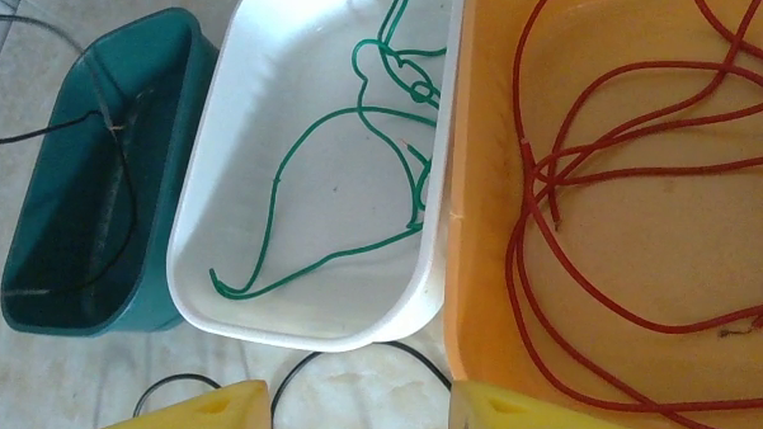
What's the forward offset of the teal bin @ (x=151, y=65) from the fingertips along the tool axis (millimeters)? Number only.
376
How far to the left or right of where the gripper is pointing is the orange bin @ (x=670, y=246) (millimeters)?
right by 140
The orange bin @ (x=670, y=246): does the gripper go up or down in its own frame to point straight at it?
down
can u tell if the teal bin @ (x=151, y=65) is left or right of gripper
left
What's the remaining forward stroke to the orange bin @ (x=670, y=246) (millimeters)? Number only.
123
